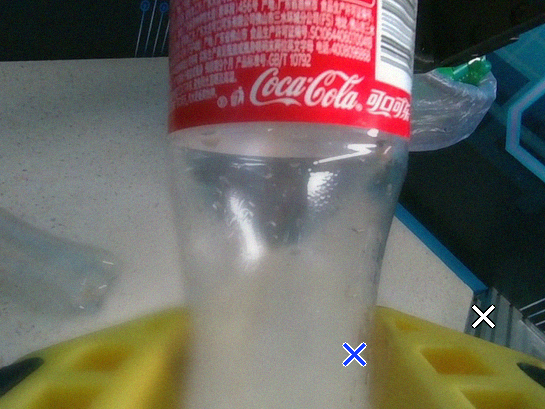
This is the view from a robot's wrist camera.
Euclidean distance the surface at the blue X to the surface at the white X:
0.645 metres
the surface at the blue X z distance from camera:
0.072 metres
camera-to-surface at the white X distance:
0.586 metres
